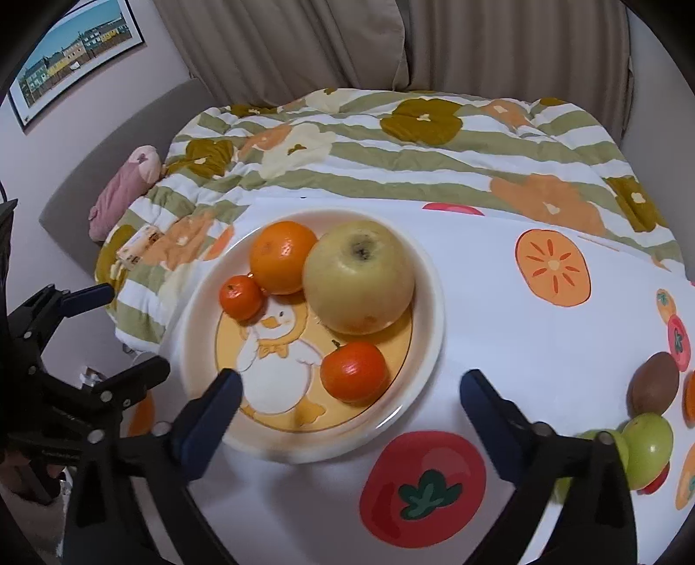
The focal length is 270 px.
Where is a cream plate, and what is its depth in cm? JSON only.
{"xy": [430, 304], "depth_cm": 15.8}
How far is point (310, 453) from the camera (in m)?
0.125
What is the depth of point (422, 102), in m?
0.662
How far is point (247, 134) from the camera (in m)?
0.875
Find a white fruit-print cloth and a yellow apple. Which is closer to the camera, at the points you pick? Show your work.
White fruit-print cloth: at (500, 270), depth ≈ 19.1 cm
Yellow apple: at (359, 278), depth ≈ 14.3 cm
Depths: 14.3 < 19.1
Answer: yellow apple
